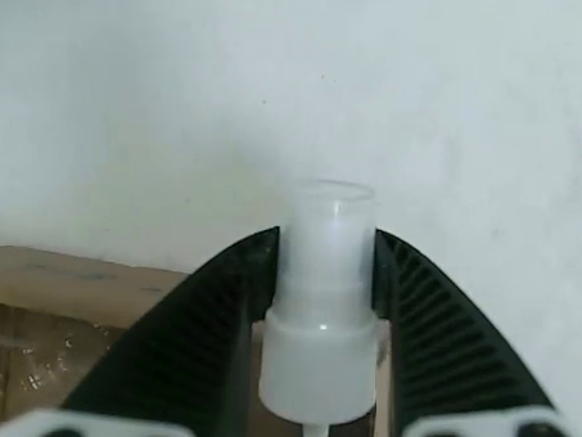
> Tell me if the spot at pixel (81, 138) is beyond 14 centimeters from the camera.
Yes
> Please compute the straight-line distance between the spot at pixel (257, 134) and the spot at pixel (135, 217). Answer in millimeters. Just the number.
56
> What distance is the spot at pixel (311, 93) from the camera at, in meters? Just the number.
0.195
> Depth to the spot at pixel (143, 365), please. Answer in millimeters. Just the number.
95
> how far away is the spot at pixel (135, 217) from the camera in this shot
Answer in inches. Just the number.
8.6
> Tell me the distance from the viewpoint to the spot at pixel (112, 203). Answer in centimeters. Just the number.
22.2
